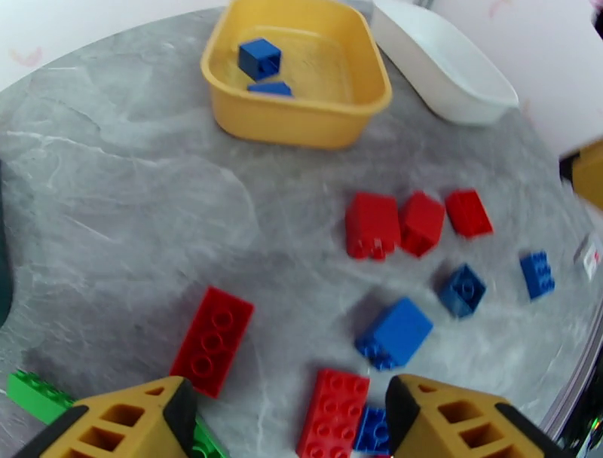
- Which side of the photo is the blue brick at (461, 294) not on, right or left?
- Left
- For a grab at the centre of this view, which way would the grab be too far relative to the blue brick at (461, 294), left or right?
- Left
